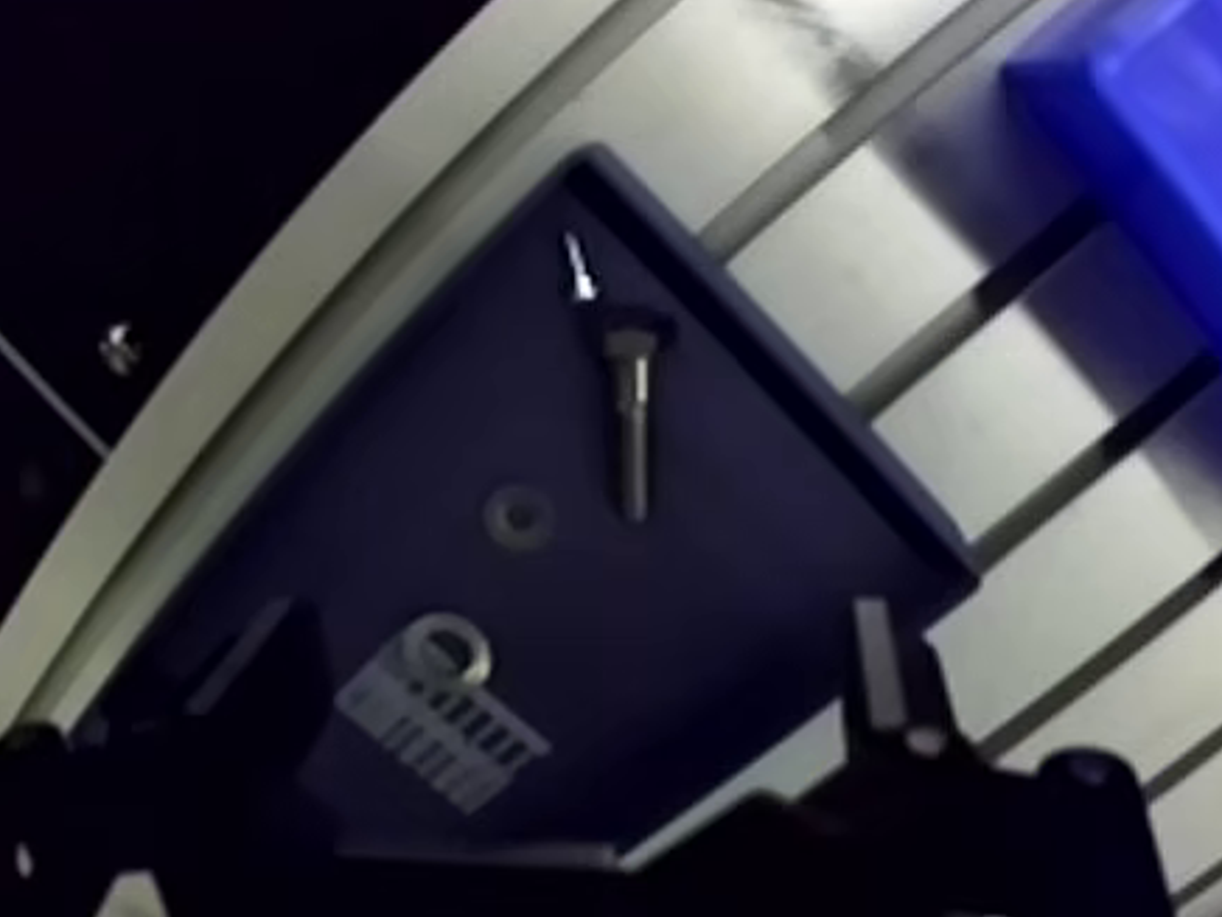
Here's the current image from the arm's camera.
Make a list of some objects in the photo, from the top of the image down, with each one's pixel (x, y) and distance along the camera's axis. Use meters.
small silver screw: [119, 349], 1.170 m
dark blue tray: [466, 469], 0.243 m

